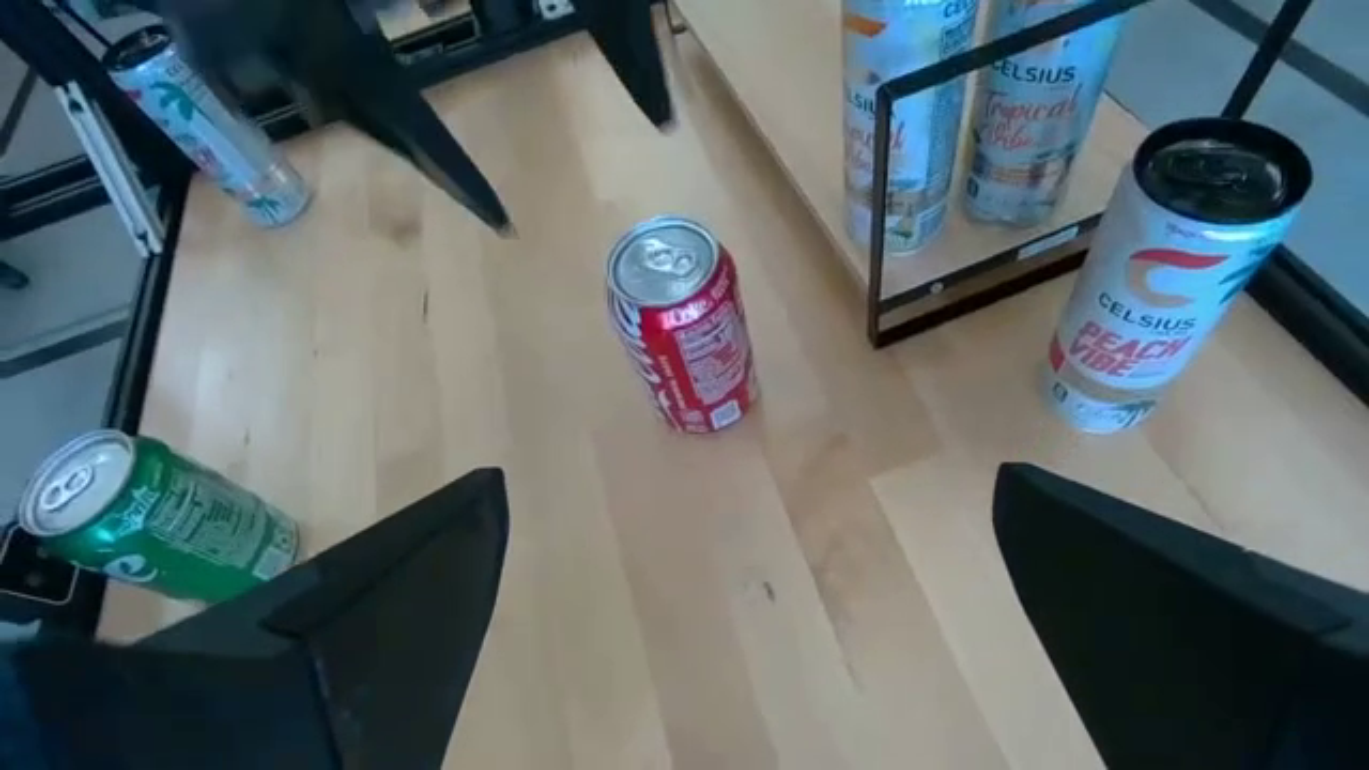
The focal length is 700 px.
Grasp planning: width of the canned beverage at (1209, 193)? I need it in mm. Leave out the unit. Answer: 56
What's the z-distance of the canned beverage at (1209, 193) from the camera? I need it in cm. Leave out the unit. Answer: 24.5
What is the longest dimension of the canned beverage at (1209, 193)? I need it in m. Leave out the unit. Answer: 0.157
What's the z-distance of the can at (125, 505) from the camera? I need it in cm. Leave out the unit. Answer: 32.1
